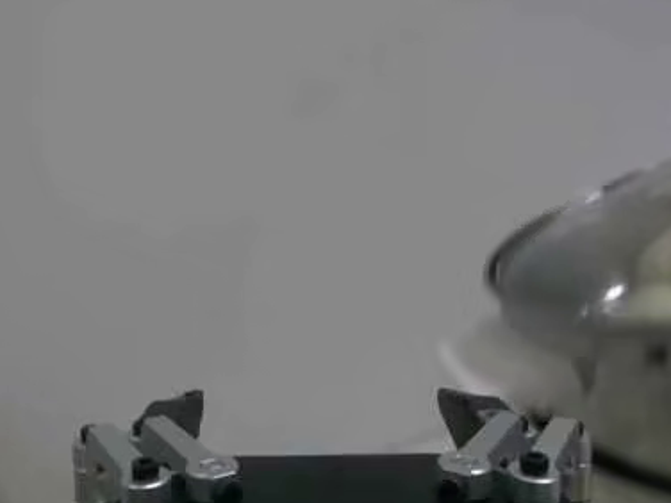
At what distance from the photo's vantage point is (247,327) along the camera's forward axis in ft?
1.91

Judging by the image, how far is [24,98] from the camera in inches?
21.23

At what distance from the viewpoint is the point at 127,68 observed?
21.54 inches

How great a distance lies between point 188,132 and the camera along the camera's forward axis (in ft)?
1.83

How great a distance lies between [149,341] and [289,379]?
147mm

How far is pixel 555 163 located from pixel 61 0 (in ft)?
1.64

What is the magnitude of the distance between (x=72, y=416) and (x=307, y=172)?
1.121 ft

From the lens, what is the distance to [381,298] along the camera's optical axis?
1.944 ft

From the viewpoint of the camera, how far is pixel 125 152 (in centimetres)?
55.4

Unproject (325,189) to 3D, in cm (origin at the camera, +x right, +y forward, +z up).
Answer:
(-1.1, 57.6, 6.0)

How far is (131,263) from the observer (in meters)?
0.56

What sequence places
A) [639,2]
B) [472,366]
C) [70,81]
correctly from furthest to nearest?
[639,2] → [70,81] → [472,366]

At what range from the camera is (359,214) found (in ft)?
1.91

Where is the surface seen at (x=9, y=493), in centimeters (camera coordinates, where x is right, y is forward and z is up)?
(-33.5, 57.1, -24.8)

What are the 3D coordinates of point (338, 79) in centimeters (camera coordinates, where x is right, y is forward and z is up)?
(0.1, 56.7, 16.5)

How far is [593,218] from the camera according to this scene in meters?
0.42

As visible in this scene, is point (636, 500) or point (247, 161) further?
point (247, 161)

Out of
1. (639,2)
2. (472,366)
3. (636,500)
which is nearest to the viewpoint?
(636,500)

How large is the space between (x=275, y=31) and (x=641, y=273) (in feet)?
1.25

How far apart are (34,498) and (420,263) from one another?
1.517ft

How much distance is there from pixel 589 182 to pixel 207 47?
396 mm
